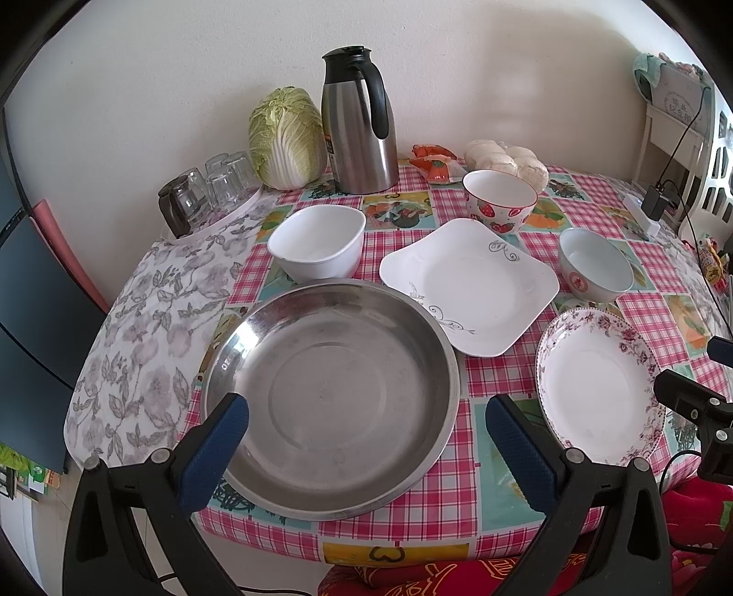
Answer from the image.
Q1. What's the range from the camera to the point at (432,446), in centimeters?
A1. 18.4 cm

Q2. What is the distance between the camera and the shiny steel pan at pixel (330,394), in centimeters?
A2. 25.5 cm

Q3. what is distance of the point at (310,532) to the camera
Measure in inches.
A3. 6.8 in

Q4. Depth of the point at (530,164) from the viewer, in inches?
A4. 15.0 in

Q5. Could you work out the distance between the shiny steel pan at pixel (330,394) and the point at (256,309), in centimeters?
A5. 12.2 cm

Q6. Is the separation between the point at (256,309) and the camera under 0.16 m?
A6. No

